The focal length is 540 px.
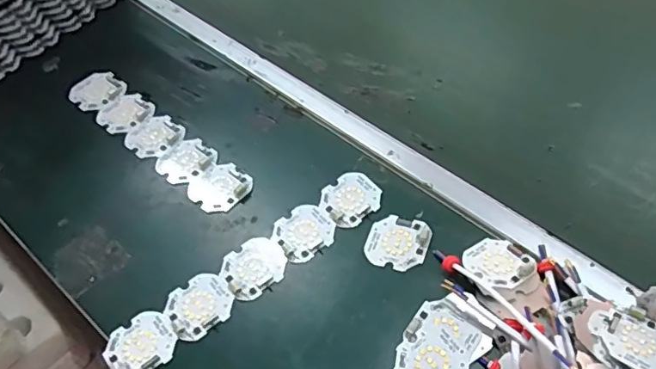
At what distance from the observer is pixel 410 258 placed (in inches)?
15.93

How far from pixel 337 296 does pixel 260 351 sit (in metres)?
0.067

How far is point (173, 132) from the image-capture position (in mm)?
525

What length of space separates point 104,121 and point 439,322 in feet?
1.234

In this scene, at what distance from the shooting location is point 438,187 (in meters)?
0.442

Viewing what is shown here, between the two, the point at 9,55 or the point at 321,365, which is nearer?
the point at 321,365

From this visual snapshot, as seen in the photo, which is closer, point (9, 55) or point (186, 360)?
point (186, 360)

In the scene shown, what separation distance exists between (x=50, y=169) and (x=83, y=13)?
0.212m

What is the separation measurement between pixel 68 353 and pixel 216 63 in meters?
0.320

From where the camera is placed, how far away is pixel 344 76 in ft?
1.814

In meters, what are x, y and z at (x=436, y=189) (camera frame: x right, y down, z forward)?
(0.092, 0.005, 0.441)

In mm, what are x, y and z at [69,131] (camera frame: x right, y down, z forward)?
(-238, -46, 553)

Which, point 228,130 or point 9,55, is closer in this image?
point 228,130

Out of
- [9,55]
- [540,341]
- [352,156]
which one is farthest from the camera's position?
[9,55]

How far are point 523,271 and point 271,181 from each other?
224 millimetres

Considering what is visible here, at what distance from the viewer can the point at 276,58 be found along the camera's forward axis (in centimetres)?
59.1

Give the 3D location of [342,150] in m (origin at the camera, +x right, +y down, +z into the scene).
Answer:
(0.016, -0.029, 0.482)

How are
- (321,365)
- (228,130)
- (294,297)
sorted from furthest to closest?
1. (228,130)
2. (294,297)
3. (321,365)

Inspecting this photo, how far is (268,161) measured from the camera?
493 mm

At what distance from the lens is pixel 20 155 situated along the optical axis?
549mm

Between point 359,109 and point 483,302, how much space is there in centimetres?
23.3

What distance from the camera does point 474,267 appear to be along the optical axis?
1.240ft

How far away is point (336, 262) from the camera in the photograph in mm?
414
